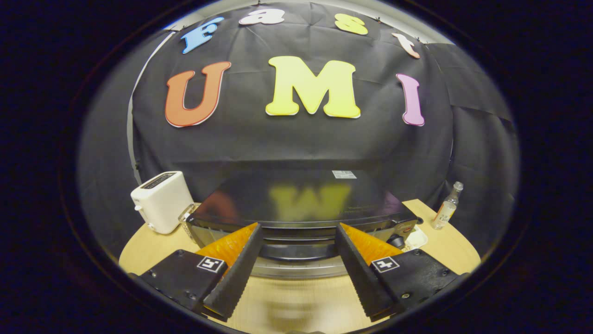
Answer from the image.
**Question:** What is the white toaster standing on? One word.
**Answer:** Table

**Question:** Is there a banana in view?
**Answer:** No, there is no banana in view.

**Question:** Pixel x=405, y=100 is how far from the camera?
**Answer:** Approximately 0.484 m.

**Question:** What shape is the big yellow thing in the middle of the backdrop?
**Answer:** The letter M

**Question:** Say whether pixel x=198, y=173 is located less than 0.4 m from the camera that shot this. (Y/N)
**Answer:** N

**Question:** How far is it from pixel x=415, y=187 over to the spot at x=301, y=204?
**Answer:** I'd say 0.738 m.

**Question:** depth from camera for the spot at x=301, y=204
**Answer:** Maybe 0.215 m.

